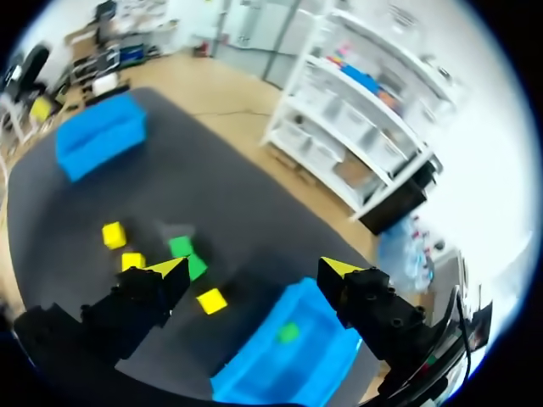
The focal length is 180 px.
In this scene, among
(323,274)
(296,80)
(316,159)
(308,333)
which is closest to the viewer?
(323,274)

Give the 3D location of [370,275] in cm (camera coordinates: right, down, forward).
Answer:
(5.3, 3.8, 6.9)

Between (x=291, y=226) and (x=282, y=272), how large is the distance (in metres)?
0.098

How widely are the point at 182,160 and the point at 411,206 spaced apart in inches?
65.63

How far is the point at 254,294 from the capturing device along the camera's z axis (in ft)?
0.857

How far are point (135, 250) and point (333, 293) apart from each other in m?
0.290

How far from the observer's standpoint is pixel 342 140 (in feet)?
3.782

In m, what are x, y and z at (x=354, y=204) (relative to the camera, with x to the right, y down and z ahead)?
(0.801, 0.057, 1.402)

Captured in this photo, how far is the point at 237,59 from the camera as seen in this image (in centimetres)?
272.1

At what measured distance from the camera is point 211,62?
272.3 centimetres

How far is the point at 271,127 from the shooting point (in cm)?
149.0

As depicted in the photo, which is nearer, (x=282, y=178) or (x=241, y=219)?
(x=241, y=219)

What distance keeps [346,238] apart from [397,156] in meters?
0.777

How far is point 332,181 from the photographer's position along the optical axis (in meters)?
1.429

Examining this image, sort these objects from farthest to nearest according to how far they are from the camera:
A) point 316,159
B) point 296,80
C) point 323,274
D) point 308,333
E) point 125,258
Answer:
point 316,159 > point 296,80 > point 308,333 > point 125,258 > point 323,274

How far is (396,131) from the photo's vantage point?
111.2 cm

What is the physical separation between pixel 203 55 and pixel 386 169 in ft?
12.976

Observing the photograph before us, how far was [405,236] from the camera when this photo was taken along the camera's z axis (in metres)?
1.126

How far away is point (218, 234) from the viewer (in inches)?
11.84

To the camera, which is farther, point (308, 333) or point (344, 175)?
point (344, 175)

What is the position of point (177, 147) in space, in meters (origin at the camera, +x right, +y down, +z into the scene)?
(-0.195, -0.118, 0.378)

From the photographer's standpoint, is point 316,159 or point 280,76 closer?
point 316,159

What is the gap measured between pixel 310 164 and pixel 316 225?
118.9cm
